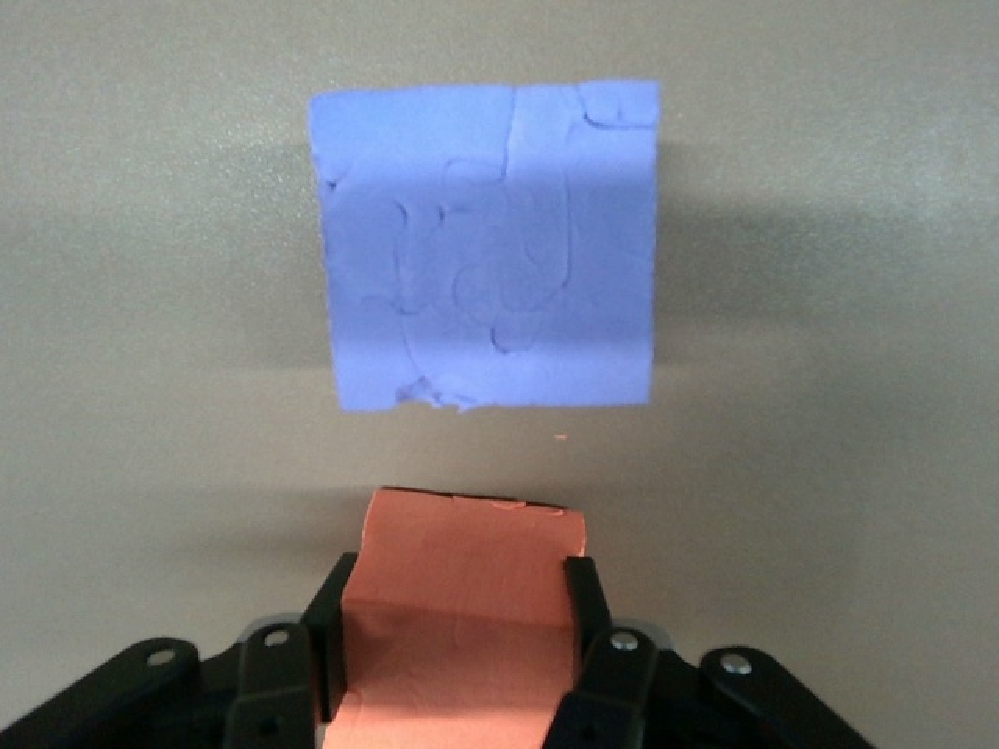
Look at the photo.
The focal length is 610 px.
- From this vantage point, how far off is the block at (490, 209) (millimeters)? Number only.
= 108
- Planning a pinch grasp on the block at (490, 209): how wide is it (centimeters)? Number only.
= 6.0
